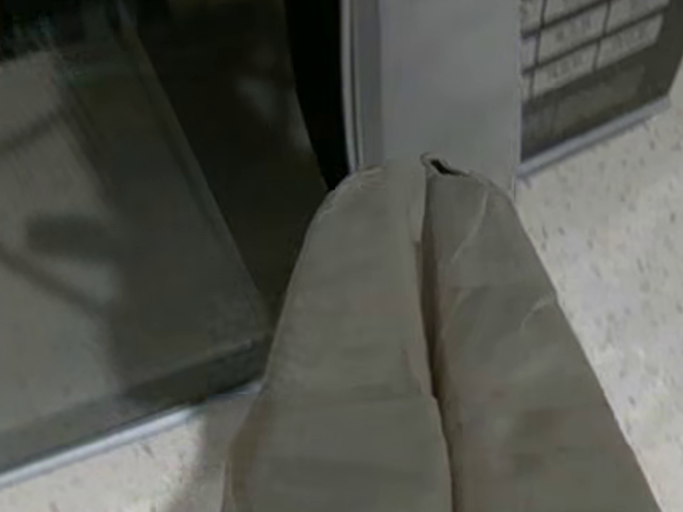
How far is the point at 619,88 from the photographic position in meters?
0.336

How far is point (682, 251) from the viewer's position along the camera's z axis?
1.247 feet

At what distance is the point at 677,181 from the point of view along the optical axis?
0.390m

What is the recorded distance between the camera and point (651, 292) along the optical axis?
376 mm

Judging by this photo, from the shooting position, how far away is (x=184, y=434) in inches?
14.53

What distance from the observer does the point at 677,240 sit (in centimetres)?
38.2

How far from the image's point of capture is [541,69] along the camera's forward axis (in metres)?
0.297

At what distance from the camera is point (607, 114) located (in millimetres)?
352
